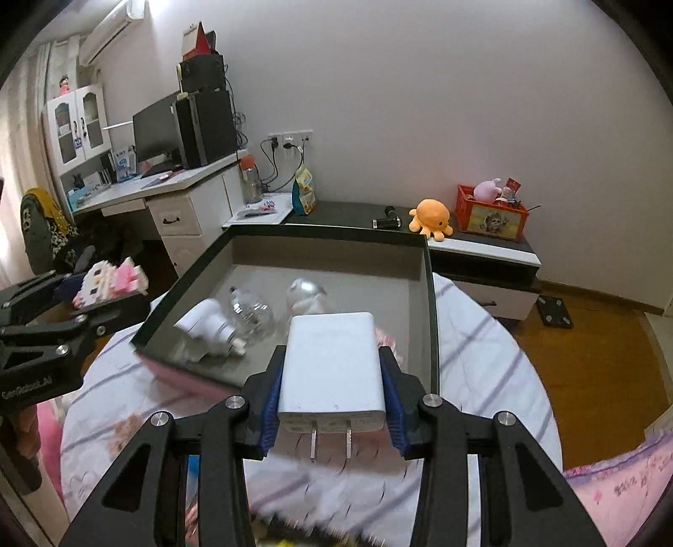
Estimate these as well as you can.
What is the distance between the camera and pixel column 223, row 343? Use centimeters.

Close to 23.0 centimeters.

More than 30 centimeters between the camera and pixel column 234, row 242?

yes

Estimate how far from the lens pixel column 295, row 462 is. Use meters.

Estimated at 0.169 meters.

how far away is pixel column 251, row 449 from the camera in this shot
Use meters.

Somewhere near 0.062 meters.

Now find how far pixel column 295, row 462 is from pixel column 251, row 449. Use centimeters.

About 13.9 centimeters.

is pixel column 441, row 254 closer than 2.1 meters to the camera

yes

